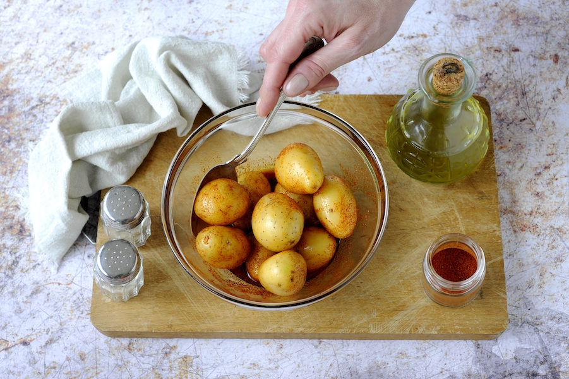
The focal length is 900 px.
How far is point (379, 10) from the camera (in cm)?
82.0
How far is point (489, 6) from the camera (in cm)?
99.2
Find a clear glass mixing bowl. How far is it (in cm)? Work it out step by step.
Position in the image: (278, 135)
Opposite edges: (161, 201), (386, 192)
Size in pixels = √((386 − 161)² + (201 − 192)²) = 225 px
Actual size ≈ 21.4 cm
Depth = focal length × actual size / size in pixels = 900 × 21.4 / 225 = 85.6 cm
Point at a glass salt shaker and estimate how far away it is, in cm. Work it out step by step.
Position in the image: (119, 270)
Opposite edges: (114, 239), (123, 300)
Size in pixels = √((123 − 114)² + (300 − 239)²) = 62 px
Actual size ≈ 5.6 cm
Depth = focal length × actual size / size in pixels = 900 × 5.6 / 62 = 81.3 cm
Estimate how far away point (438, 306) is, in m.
0.840
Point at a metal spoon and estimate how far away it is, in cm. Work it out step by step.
Position in the image: (243, 156)
Opposite edges: (192, 234), (321, 38)
Size in pixels = √((321 − 192)² + (234 − 38)²) = 235 px
Actual size ≈ 22.1 cm
Depth = focal length × actual size / size in pixels = 900 × 22.1 / 235 = 84.6 cm
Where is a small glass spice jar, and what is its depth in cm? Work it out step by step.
Position in the image: (453, 270)
Opposite edges: (446, 306), (461, 234)
Size in pixels = √((461 − 446)² + (306 − 234)²) = 74 px
Actual size ≈ 6.8 cm
Depth = focal length × actual size / size in pixels = 900 × 6.8 / 74 = 82.7 cm
